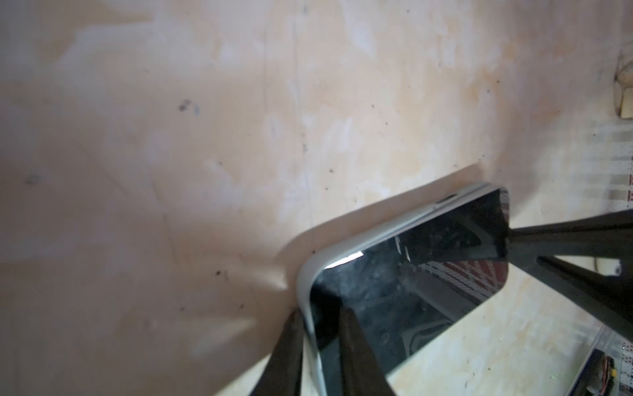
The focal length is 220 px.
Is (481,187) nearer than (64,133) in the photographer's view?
No

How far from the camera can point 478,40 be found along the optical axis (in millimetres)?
142

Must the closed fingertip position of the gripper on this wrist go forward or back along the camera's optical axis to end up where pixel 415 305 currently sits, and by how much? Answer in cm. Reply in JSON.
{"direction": "forward", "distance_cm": 2.5}

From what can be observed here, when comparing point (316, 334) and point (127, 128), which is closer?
point (127, 128)

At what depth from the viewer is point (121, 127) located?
64 millimetres

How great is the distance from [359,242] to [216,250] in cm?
6.0

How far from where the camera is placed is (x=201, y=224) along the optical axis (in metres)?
0.077

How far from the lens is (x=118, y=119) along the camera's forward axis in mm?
64

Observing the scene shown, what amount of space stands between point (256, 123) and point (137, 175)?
0.040m

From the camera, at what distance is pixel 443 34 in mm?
126

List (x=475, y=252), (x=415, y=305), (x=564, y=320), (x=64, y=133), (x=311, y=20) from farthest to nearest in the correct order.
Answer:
1. (x=564, y=320)
2. (x=475, y=252)
3. (x=415, y=305)
4. (x=311, y=20)
5. (x=64, y=133)

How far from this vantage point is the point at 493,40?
0.149m

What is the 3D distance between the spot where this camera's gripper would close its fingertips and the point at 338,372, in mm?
26

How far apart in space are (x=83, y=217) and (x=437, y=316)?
0.529 ft

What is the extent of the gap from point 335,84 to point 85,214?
0.308ft

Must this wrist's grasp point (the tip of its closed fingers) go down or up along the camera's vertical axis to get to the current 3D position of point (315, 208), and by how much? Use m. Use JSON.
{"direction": "up", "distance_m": 0.046}

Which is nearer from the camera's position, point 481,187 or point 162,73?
point 162,73

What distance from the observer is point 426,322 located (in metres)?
0.125

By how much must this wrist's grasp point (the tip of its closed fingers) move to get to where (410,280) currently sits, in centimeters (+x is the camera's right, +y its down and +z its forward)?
(4.7, -0.9, 2.2)

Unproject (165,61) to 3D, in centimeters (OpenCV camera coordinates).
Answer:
(-4.8, -3.8, 6.8)

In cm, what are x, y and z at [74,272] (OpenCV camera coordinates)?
(-7.0, 2.0, 6.3)

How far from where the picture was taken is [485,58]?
0.147 m

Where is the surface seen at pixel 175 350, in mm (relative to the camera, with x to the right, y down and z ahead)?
(-50, 50, 77)

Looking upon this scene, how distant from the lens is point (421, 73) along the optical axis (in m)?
0.120

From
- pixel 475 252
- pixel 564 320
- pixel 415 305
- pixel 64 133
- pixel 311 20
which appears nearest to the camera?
pixel 64 133

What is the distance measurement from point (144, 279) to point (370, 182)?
95mm

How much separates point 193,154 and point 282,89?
0.039 metres
